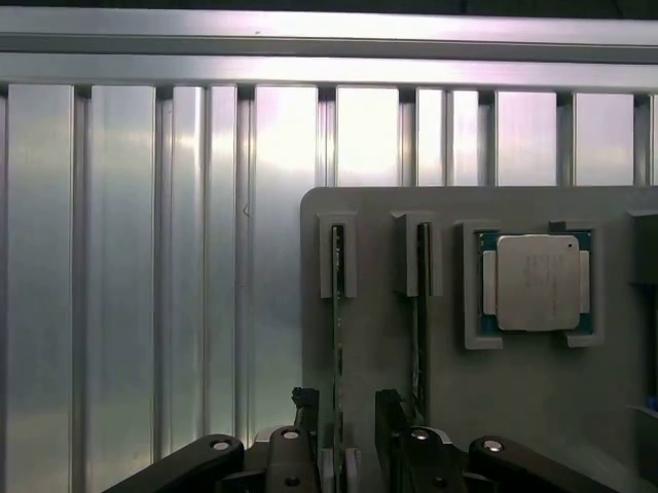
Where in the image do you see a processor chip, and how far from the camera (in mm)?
[538,282], 179 mm

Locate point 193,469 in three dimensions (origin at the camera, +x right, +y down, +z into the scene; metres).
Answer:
(-0.028, 0.046, 0.085)

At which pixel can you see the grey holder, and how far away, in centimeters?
[391, 358], 19.1 centimeters

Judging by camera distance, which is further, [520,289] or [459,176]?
[459,176]

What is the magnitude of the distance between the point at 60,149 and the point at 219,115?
79mm

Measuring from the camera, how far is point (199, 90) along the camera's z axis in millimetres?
198

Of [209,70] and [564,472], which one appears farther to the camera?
[209,70]

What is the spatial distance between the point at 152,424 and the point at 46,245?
101 mm

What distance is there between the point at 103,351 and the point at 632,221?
0.266 metres

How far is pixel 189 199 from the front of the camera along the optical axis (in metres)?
0.198

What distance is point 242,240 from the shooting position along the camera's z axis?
7.80 inches

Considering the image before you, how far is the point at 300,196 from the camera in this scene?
7.74 inches

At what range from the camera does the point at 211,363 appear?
0.197 m

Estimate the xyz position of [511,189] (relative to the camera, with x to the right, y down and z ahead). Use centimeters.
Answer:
(8.8, -3.0, 19.4)

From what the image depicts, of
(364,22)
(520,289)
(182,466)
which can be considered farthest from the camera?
(364,22)

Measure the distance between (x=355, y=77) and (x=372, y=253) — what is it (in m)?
0.088

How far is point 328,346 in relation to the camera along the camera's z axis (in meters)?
0.191

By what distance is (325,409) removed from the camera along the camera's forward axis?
190 mm

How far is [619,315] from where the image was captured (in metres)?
0.194

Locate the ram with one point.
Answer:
(336, 308)
